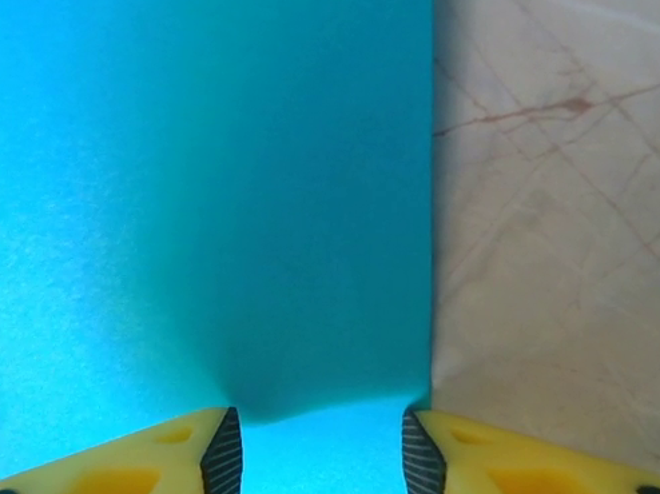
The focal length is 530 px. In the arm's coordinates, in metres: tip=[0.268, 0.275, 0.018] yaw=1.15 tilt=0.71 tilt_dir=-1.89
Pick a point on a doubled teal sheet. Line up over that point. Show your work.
Doubled teal sheet: at (163, 120)
Spot straight below the gripper: (334, 422)
Gap right in the image ≈ -0.026 m
Gap up in the image ≈ 0.053 m
Image right, in the arm's axes = (cos(yaw), sin(yaw)) = (cos(1.15), sin(1.15)) = (0.408, 0.913)
Image up, in the arm's axes = (-sin(yaw), cos(yaw)) = (-0.913, 0.408)
Move = gap right × image right + gap up × image up = -0.026 × (0.408, 0.913) + 0.053 × (-0.913, 0.408) = (-0.059, -0.002) m
Target = tip + move = (0.268, 0.275) + (-0.059, -0.002) = (0.209, 0.273) m
Distance to move = √((-0.059)² + (-0.002)²) = 0.059 m
Already lined up (within 0.02 m)? 0.059 ≥ 0.02, so no
